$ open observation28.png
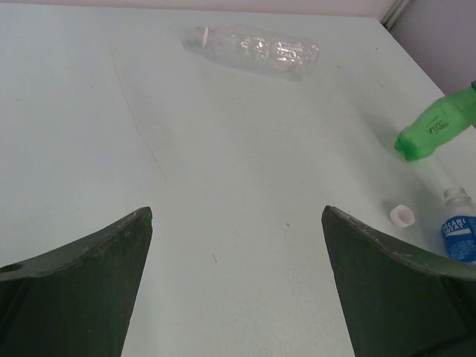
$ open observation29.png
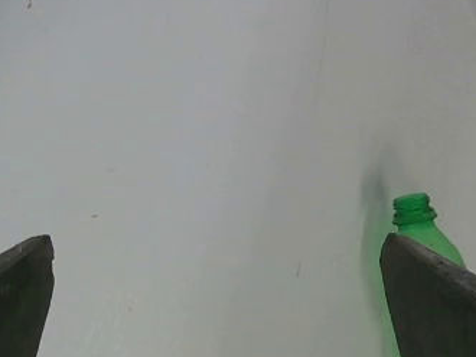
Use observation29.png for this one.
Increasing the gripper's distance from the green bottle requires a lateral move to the left.
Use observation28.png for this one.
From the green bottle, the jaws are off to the left as seen in the photo.
